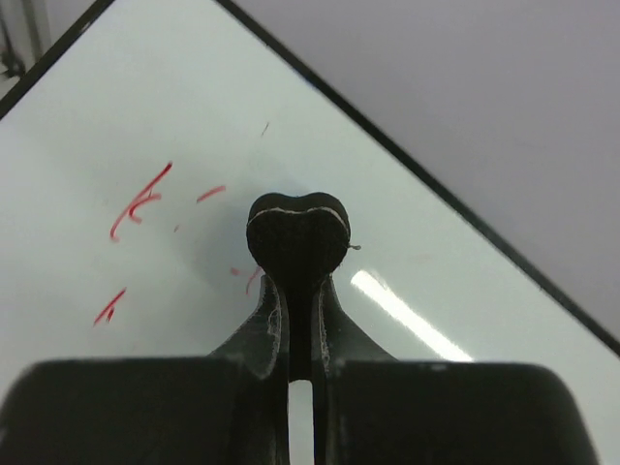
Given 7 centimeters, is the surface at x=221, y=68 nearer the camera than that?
no
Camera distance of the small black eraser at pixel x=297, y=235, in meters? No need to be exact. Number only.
0.12
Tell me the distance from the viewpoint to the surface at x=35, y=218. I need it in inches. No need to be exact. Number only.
6
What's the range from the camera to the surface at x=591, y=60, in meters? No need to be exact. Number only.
0.15
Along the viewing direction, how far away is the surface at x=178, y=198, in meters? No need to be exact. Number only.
0.16
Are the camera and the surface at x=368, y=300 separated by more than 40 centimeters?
no
